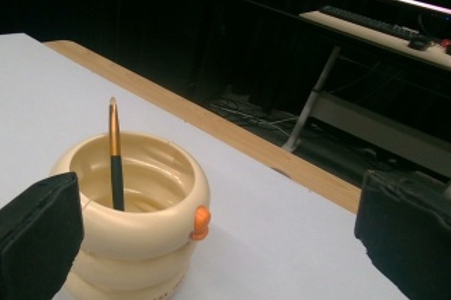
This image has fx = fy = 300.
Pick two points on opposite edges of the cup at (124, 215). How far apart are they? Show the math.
Physical size ≈ 12.4 cm
Edge pixels: (69, 289), (176, 146)
Apparent size = sqrt((176 - 69)^2 + (289 - 146)^2) = 179 px
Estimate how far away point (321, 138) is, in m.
2.052
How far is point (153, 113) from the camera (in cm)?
45.3
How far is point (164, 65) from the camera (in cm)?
164.5
